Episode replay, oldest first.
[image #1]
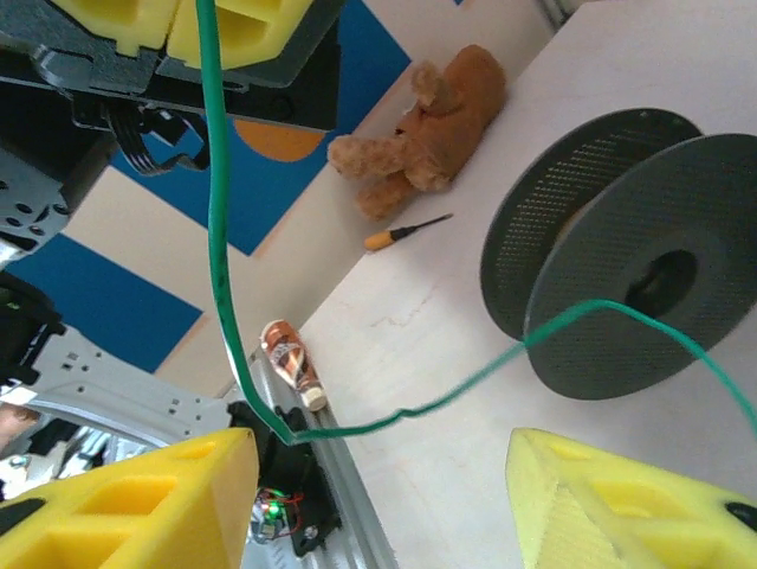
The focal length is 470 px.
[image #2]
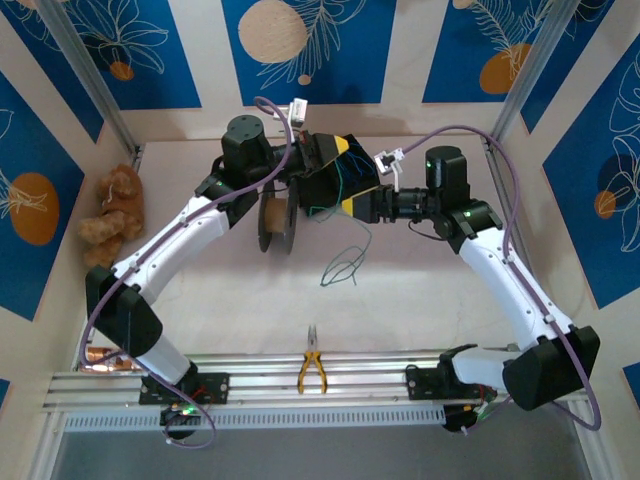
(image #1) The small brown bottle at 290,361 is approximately 2.0 in in width.
